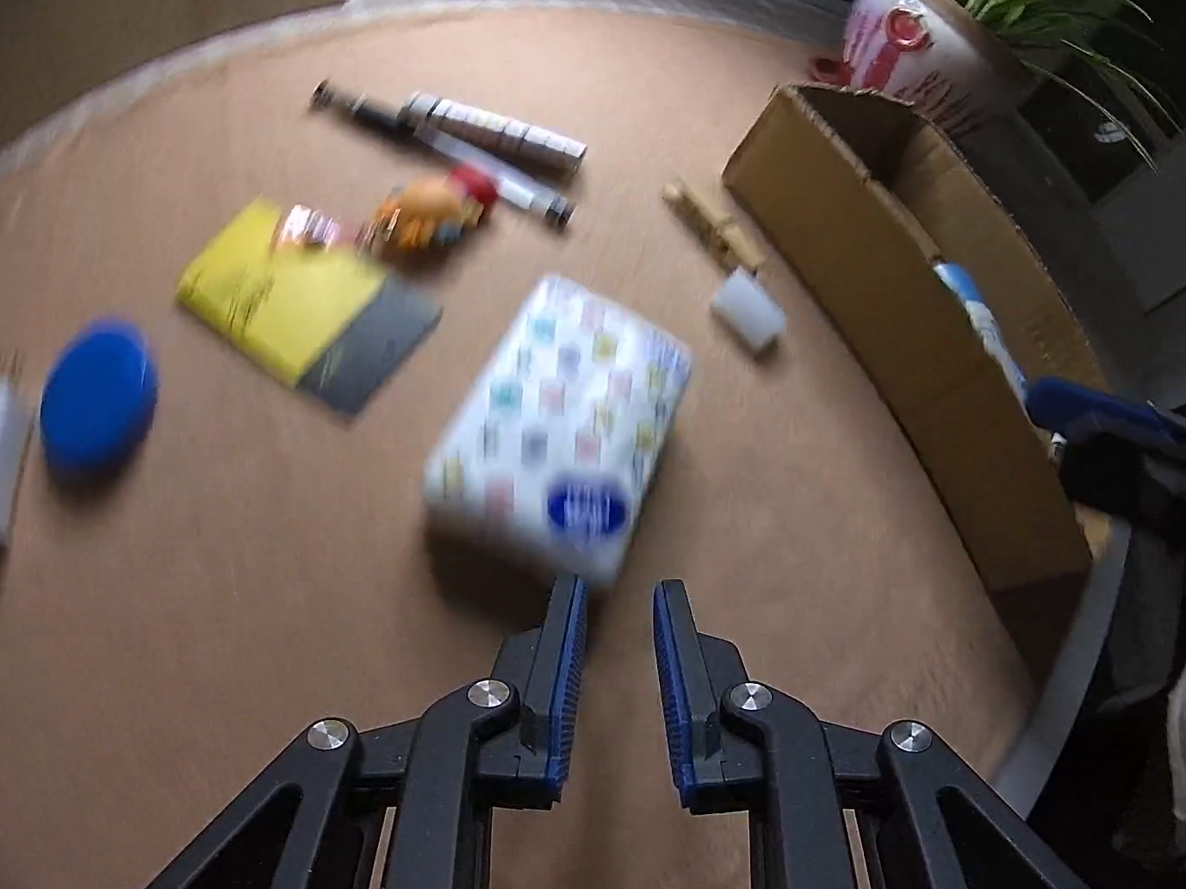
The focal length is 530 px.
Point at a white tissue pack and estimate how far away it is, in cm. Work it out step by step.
Position in the image: (541, 469)
Endpoints: (470, 388), (655, 468)
Size in pixels = sqrt((655 - 470)^2 + (468 - 388)^2) = 202 px
Actual size: about 5.3 cm
Depth = focal length * actual size / size in pixels = 530 * 5.3 / 202 = 13.9 cm
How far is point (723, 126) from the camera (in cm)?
26.8
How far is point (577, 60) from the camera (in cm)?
25.0
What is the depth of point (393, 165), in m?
0.180
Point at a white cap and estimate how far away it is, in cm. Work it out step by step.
Position in the image: (742, 301)
Endpoints: (724, 283), (775, 338)
Size in pixels = sqrt((775 - 724)^2 + (338 - 283)^2) = 75 px
Actual size: about 2.9 cm
Depth = focal length * actual size / size in pixels = 530 * 2.9 / 75 = 20.5 cm
